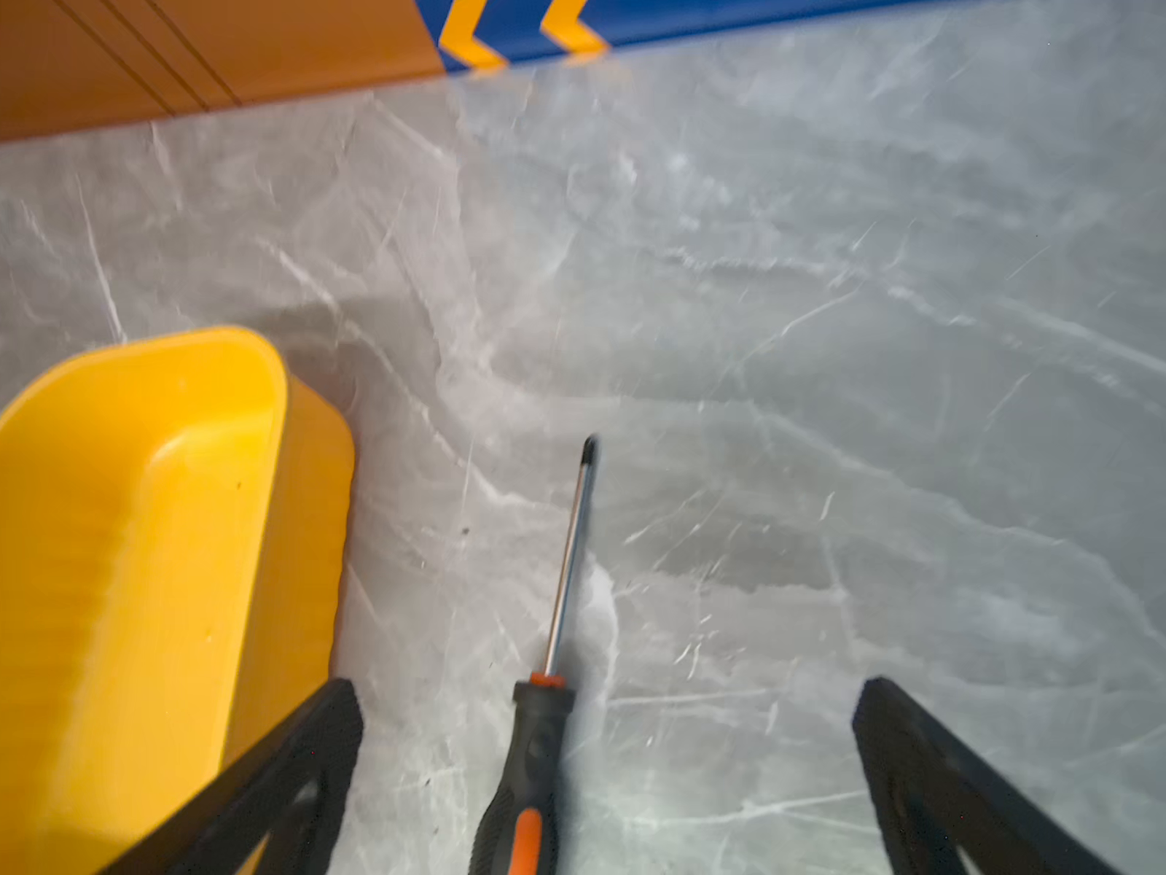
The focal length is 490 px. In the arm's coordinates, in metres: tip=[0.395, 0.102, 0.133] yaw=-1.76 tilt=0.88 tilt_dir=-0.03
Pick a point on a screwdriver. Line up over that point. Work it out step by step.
Screwdriver: at (517, 833)
Going straight down, the gripper lands at: (669, 671)
Offset right in the image ≈ -0.053 m
Offset up in the image ≈ -0.047 m
Image right, in the arm's axes = (cos(yaw), sin(yaw)) = (cos(-1.76), sin(-1.76)) = (-0.188, -0.982)
Image up, in the arm's axes = (-sin(yaw), cos(yaw)) = (0.982, -0.188)
Move = offset right × image right + offset up × image up = -0.053 × (-0.188, -0.982) + (-0.047) × (0.982, -0.188) = (-0.036, 0.061) m
Goal = tip + move = (0.395, 0.102) + (-0.036, 0.061) = (0.359, 0.163) m
Length of the move = √((-0.036)² + 0.061²) = 0.071 m
Lined up to begin with (within 0.02 m)? 0.071 ≥ 0.02, so no
